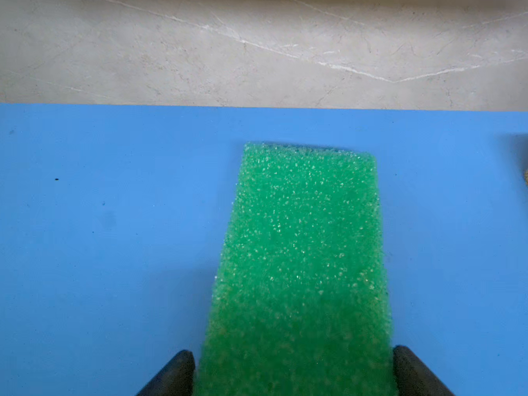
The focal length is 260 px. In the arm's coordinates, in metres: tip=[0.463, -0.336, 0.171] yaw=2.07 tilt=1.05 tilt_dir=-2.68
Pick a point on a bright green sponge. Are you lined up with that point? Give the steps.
Bright green sponge: pixel (300, 286)
Going straight down, the gripper lands at: (292, 366)
Gap right in the picture ≈ 0.002 m
Gap up in the picture ≈ 0.023 m
Picture right, in the arm's axes = (cos(yaw), sin(yaw)) = (cos(2.07), sin(2.07)) = (-0.479, 0.878)
Picture up, in the arm's axes = (-sin(yaw), cos(yaw)) = (-0.878, -0.479)
Move = gap right × picture right + gap up × picture up = 0.002 × (-0.479, 0.878) + 0.023 × (-0.878, -0.479) = (-0.021, -0.009) m
Goal = tip + move = (0.463, -0.336) + (-0.021, -0.009) = (0.442, -0.345) m
Distance to move = √((-0.021)² + (-0.009)²) = 0.023 m
Lined up (within 0.02 m)? 0.023 ≥ 0.02, so no
